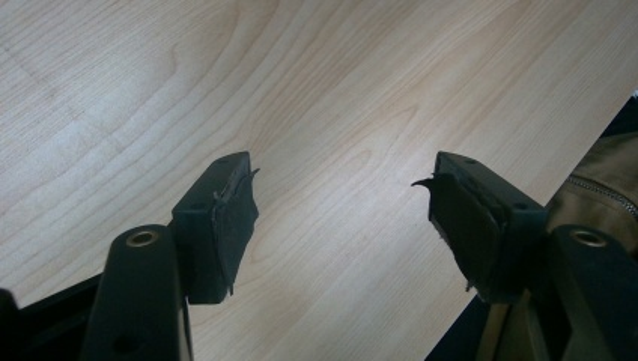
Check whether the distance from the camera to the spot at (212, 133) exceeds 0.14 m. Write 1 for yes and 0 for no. 1
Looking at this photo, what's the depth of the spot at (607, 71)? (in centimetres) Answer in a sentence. The spot at (607, 71) appears at a camera distance of 27.1 cm.
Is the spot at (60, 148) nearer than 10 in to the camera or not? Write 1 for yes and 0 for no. 1
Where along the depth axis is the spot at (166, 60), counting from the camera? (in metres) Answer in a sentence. Along the camera's viewing axis, the spot at (166, 60) is 0.198 m out.
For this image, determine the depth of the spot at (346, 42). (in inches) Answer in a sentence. The camera sees the spot at (346, 42) at a depth of 8.8 in.
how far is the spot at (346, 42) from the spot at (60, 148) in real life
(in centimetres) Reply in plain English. Straight-line distance, the spot at (60, 148) to the spot at (346, 42): 18.6 cm.
